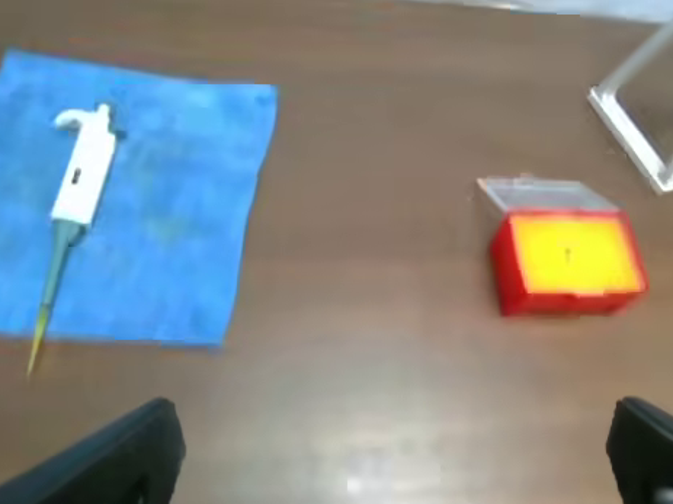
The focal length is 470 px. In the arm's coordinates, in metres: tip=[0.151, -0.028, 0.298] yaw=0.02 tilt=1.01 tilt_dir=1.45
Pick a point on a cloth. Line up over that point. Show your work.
Cloth: pixel (147, 291)
Going straight down, the gripper lands at: (317, 496)
Error right in the image ≈ -0.166 m
Error up in the image ≈ 0.149 m
Image right, in the arm's axes = (cos(yaw), sin(yaw)) = (cos(0.02), sin(0.02)) = (1.000, 0.020)
Image up, in the arm's axes = (-sin(yaw), cos(yaw)) = (-0.020, 1.000)
Move = error right × image right + error up × image up = -0.166 × (1.000, 0.020) + 0.149 × (-0.020, 1.000) = (-0.169, 0.146) m
Target = tip + move = (0.151, -0.028) + (-0.169, 0.146) = (-0.018, 0.118) m
Length of the move = √((-0.169)² + 0.146²) = 0.223 m
Lined up before the move (within 0.02 m)? 0.223 ≥ 0.02, so no
